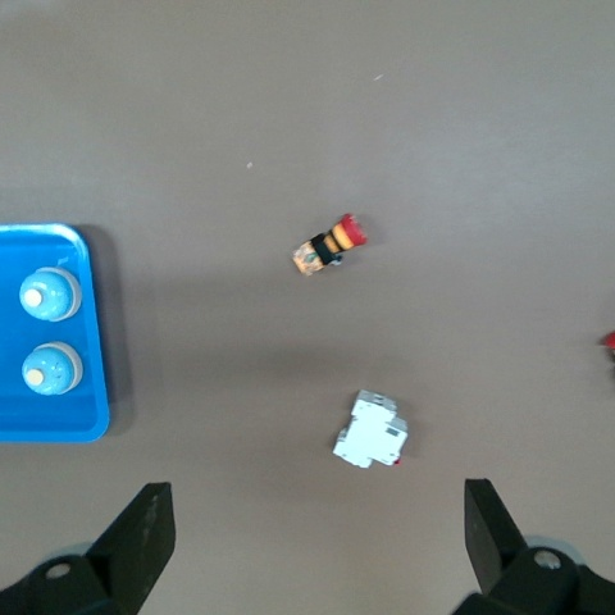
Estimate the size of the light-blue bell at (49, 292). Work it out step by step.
Physical size ≈ 6.1 cm
Edge pixels: (49, 268), (49, 320)
Size in the image = 320 − 268 = 52 px
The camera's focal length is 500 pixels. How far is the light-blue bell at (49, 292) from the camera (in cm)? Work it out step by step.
Distance from the camera = focal length × physical size ÷ size in the image = 500 × 6.1 ÷ 52 = 58.7 cm
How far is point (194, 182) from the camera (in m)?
0.560
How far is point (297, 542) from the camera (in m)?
0.631
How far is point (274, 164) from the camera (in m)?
0.548
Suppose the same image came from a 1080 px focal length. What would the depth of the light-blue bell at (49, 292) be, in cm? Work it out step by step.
Distance from the camera = focal length × physical size ÷ size in the image = 1080 × 6.1 ÷ 52 = 126.7 cm
